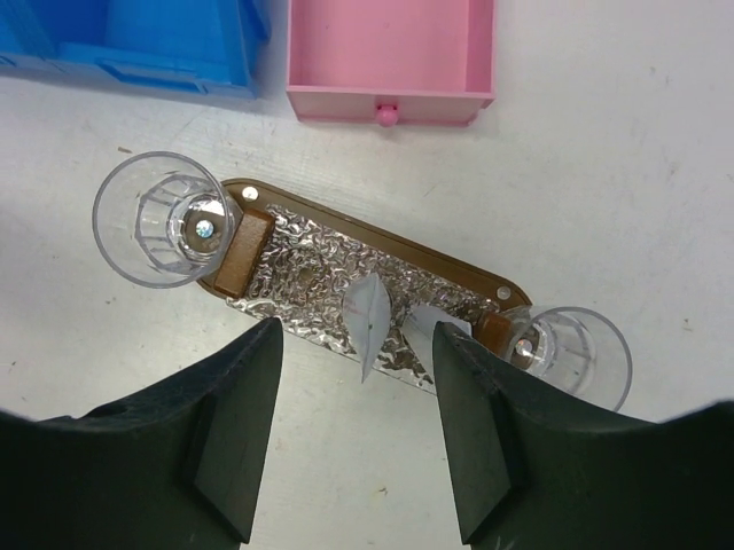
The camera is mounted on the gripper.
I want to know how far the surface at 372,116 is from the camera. 0.372 m
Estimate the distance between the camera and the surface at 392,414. 0.400 m
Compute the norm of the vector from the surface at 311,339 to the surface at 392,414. 0.140 m
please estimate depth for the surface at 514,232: 0.397 m
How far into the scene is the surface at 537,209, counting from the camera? 0.397 m
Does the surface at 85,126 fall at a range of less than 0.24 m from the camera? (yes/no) no
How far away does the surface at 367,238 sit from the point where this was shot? 0.370 m
